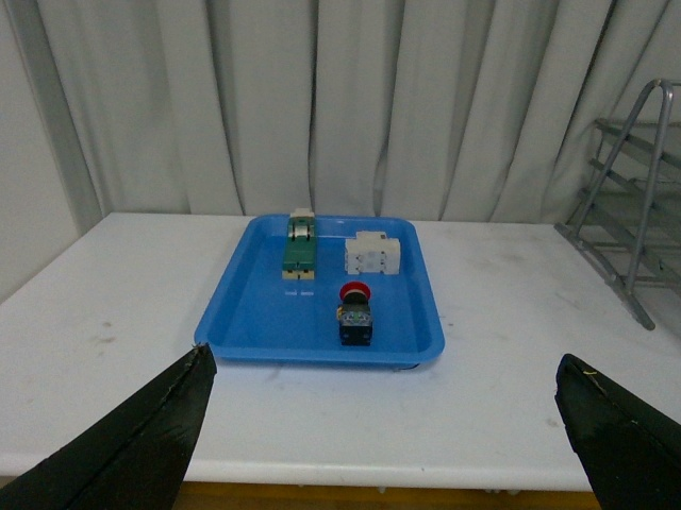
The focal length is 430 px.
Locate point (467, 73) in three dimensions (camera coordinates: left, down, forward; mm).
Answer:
(-187, -276, 622)

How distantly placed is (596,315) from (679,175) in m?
0.20

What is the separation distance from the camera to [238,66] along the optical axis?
0.62 m

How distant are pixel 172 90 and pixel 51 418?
475mm

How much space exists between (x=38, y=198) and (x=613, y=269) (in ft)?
2.71

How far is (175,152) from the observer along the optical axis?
70.7 cm

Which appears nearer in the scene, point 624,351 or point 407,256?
point 624,351

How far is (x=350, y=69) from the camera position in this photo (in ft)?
2.05

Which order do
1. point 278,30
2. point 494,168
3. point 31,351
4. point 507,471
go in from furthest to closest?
1. point 494,168
2. point 278,30
3. point 31,351
4. point 507,471

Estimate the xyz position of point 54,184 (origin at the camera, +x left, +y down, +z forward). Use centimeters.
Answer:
(43.3, -11.7, 63.8)

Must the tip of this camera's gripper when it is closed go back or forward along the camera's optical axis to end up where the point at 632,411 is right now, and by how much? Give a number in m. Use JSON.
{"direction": "back", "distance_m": 0.023}

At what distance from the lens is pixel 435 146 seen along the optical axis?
2.205 feet

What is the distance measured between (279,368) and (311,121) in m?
0.41

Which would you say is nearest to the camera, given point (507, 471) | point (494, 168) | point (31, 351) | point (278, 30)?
point (507, 471)

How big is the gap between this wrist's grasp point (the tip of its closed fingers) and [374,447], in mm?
305

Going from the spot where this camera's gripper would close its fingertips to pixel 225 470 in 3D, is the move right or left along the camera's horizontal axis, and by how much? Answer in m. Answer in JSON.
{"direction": "left", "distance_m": 0.105}

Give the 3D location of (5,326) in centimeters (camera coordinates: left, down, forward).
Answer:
(39.6, 7.8, 49.8)

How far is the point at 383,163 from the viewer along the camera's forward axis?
70.9cm

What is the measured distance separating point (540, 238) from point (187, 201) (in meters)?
0.62

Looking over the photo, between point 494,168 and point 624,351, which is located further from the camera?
point 494,168

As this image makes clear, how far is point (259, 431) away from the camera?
381 mm

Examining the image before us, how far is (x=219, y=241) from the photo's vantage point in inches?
26.83

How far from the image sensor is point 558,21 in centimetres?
57.2

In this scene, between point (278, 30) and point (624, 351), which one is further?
point (278, 30)

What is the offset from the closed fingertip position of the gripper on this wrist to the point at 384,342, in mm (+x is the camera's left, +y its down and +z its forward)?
(-41, 71, 382)

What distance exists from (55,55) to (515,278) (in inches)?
29.43

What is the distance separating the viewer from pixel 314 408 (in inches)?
15.93
